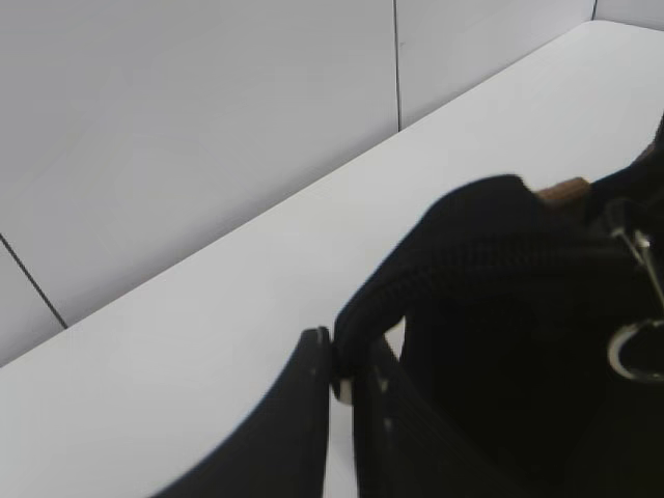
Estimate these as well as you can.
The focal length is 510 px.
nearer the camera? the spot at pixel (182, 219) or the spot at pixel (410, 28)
the spot at pixel (182, 219)
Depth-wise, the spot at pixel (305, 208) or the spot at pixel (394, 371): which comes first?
the spot at pixel (394, 371)
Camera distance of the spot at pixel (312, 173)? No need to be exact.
533 mm
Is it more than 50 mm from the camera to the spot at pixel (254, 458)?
yes
